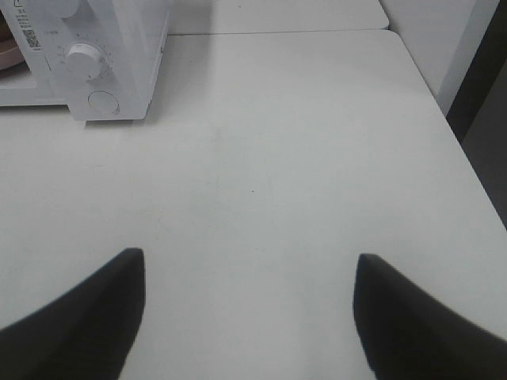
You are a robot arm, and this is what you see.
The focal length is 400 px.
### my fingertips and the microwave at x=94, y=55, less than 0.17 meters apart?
no

